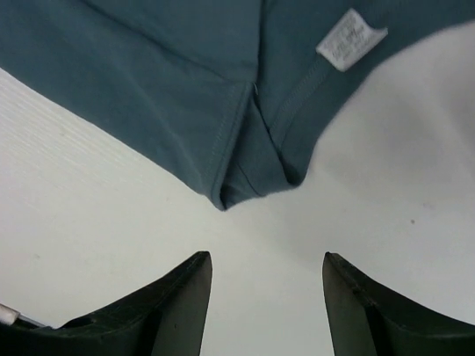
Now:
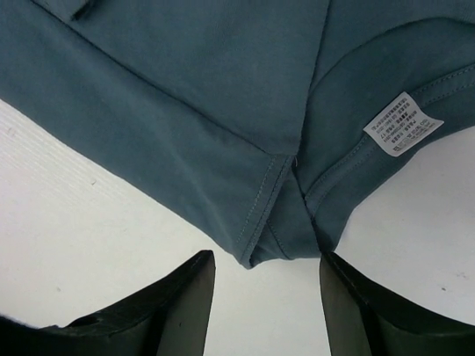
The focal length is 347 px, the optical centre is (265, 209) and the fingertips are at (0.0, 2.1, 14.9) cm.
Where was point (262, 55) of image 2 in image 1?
out of view
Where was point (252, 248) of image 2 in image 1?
[221, 180]
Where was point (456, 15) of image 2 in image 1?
out of view
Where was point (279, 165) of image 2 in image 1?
[239, 92]
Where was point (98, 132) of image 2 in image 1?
[61, 73]
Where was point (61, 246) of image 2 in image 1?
[36, 207]
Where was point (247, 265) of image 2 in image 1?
[219, 204]
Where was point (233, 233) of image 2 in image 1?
[201, 167]
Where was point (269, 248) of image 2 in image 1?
[240, 186]
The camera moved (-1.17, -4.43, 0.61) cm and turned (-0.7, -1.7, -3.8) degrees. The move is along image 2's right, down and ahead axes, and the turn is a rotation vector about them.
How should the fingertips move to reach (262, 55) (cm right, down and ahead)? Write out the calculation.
Match in image 1: out of view, so can't triangulate
Depth ≈ 16.0 cm
Right of the camera = (x − centre x) × depth ÷ focal length = (262 − 265) × 16.0 ÷ 347 = -0.1 cm
Down from the camera = (y − centre y) × depth ÷ focal length = (55 − 209) × 16.0 ÷ 347 = -7.1 cm
From the fingertips = (right, down, depth) − fingertips = (-0.1, -7.1, 16.0) − (0.0, 2.1, 14.9) = (-0.1, -9.2, 1.1) cm
If I closed now, would that point be between the fingertips? no
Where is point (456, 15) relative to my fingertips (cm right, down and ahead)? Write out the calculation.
Match in image 1: out of view, so can't triangulate
Depth ≈ 14.3 cm
Right of the camera ≈ 8.0 cm
Down from the camera ≈ -8.1 cm
From the fingertips = (right, down, depth) − fingertips = (8.0, -8.1, 14.3) − (0.0, 2.1, 14.9) = (8.0, -10.2, -0.6) cm
If I closed now, would that point be between the fingertips? no
